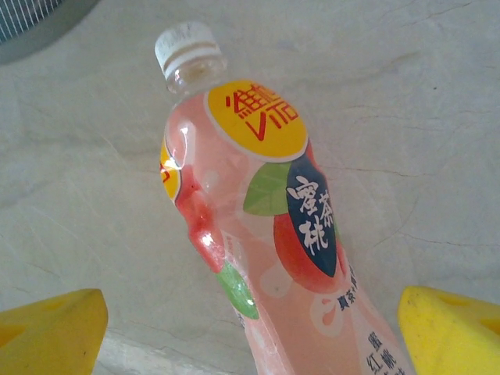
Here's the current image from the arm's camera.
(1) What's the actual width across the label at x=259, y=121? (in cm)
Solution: Looks like 4.4 cm.
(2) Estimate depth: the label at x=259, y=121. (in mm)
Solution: Roughly 117 mm from the viewpoint.
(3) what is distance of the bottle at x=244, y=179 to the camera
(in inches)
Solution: 4.5 in.
